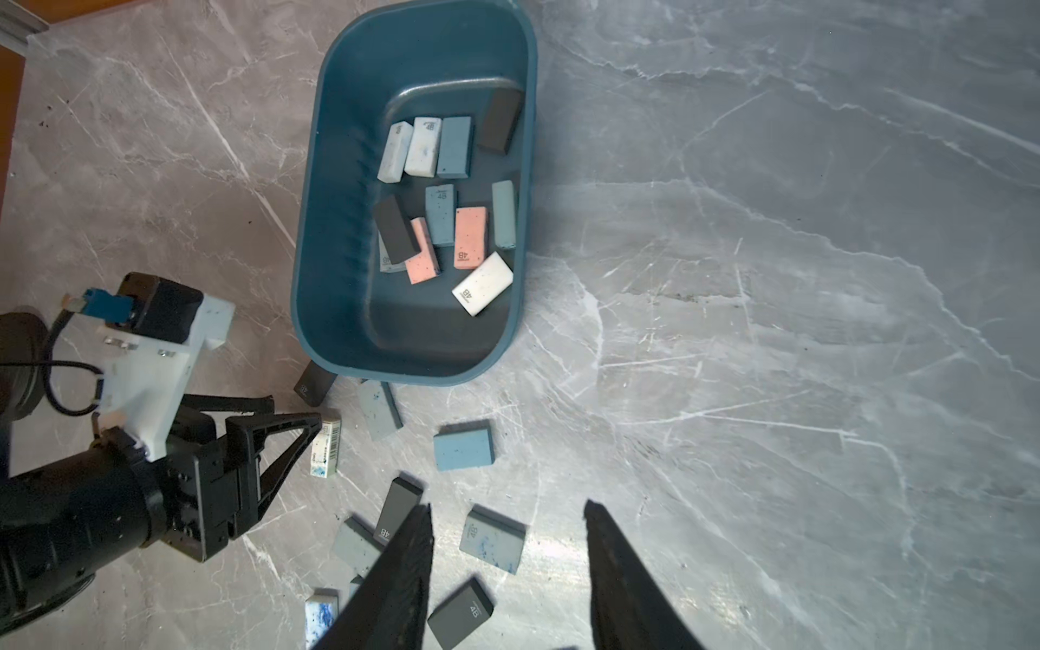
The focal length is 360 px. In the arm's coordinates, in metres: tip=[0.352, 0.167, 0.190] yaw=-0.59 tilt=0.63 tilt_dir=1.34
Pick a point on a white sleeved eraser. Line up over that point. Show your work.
White sleeved eraser: at (485, 283)
Where the gripper would land: (571, 424)
Gap right in the image ≈ -0.061 m
Gap up in the image ≈ 0.096 m
Image right, in the arm's axes = (cos(yaw), sin(yaw)) = (cos(-0.59), sin(-0.59)) = (0.831, -0.556)
Image up, in the arm's axes = (-sin(yaw), cos(yaw)) = (0.556, 0.831)
Move = gap right × image right + gap up × image up = -0.061 × (0.831, -0.556) + 0.096 × (0.556, 0.831) = (0.003, 0.114) m
New position = tip + move = (0.352, 0.167) + (0.003, 0.114) = (0.355, 0.281) m
Distance to move = √(0.003² + 0.114²) = 0.114 m
Lined up already (within 0.02 m)? 0.114 ≥ 0.02, so no
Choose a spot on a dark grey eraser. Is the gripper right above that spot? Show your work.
Dark grey eraser: at (460, 615)
Where the gripper would land: (571, 424)
Gap right in the image ≈ -0.081 m
Gap up in the image ≈ -0.127 m
Image right, in the arm's axes = (cos(yaw), sin(yaw)) = (cos(-0.59), sin(-0.59)) = (0.831, -0.556)
Image up, in the arm's axes = (-sin(yaw), cos(yaw)) = (0.556, 0.831)
Move = gap right × image right + gap up × image up = -0.081 × (0.831, -0.556) + (-0.127) × (0.556, 0.831) = (-0.138, -0.061) m
New position = tip + move = (0.352, 0.167) + (-0.138, -0.061) = (0.214, 0.106) m
Distance to move = √((-0.138)² + (-0.061)²) = 0.151 m
Lined up (within 0.02 m)? 0.151 ≥ 0.02, so no
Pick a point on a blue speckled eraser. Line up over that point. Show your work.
Blue speckled eraser: at (493, 540)
Where the gripper would land: (571, 424)
Gap right in the image ≈ -0.056 m
Gap up in the image ≈ -0.077 m
Image right, in the arm's axes = (cos(yaw), sin(yaw)) = (cos(-0.59), sin(-0.59)) = (0.831, -0.556)
Image up, in the arm's axes = (-sin(yaw), cos(yaw)) = (0.556, 0.831)
Move = gap right × image right + gap up × image up = -0.056 × (0.831, -0.556) + (-0.077) × (0.556, 0.831) = (-0.089, -0.033) m
New position = tip + move = (0.352, 0.167) + (-0.089, -0.033) = (0.263, 0.134) m
Distance to move = √((-0.089)² + (-0.033)²) = 0.095 m
Lined up already (within 0.02 m)? 0.095 ≥ 0.02, so no
